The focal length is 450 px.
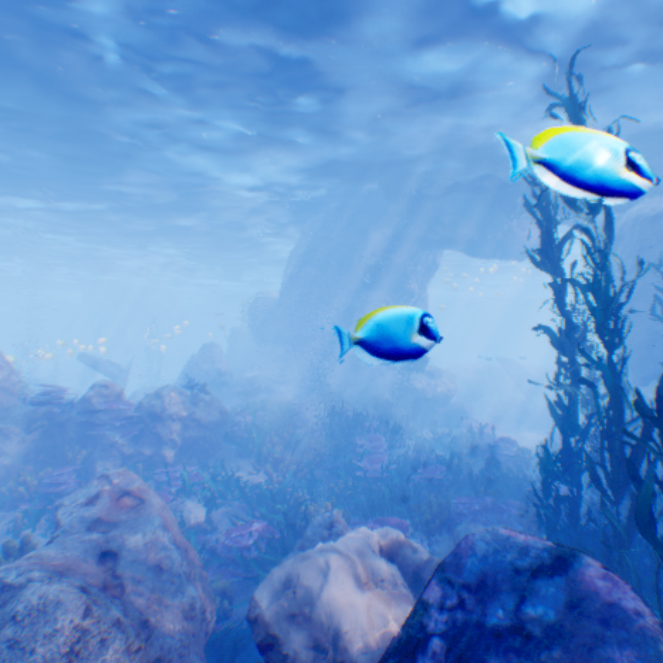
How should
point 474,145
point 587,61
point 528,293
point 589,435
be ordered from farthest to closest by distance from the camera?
point 528,293, point 474,145, point 587,61, point 589,435

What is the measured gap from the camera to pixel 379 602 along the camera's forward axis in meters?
5.03

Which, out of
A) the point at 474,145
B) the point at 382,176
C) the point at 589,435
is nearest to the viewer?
the point at 589,435

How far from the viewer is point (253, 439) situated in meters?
14.3

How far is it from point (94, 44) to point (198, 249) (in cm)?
2536

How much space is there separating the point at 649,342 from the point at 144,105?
19.9 meters

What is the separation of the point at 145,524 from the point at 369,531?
11.6 ft

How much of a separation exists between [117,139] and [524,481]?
1954 cm

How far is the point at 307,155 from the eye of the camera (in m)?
19.3

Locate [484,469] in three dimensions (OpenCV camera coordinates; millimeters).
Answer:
(5293, 4662, 15291)

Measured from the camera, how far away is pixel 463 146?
18.0m

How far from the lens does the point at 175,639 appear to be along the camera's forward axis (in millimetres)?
5714

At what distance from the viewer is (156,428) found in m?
13.8

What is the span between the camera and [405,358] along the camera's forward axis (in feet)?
9.30

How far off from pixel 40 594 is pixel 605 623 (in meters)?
5.20

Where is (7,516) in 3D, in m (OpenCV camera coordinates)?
(-7.54, 4.31, 11.86)

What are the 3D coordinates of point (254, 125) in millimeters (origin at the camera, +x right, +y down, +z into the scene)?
(-2774, -7711, 16920)

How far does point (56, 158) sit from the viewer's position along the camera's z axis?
20.6 metres

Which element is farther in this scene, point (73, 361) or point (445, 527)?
point (73, 361)

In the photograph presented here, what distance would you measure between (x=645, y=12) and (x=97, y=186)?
78.4ft

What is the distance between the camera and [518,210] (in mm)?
20198

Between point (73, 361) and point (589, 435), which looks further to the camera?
point (73, 361)

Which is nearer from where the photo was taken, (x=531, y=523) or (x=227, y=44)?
(x=531, y=523)
